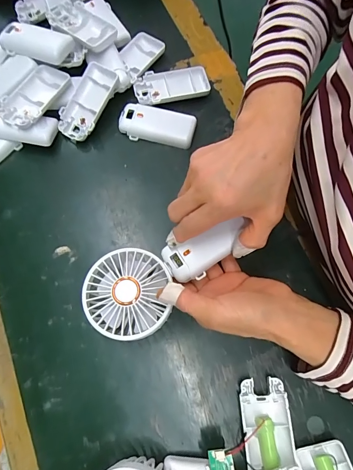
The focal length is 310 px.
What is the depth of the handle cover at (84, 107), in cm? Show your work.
Edge pixels: (107, 68), (66, 137)
Real size ~ 9.9 cm
Apparent size = sqrt((107 - 66)**2 + (137 - 68)**2) = 80 px
Depth = focal length * real size / apparent size = 310 * 9.9 / 80 = 38.4 cm
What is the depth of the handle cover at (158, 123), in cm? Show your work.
Edge pixels: (119, 119), (194, 133)
Real size ~ 9.5 cm
Apparent size = sqrt((194 - 119)**2 + (133 - 119)**2) = 76 px
Depth = focal length * real size / apparent size = 310 * 9.5 / 76 = 38.8 cm
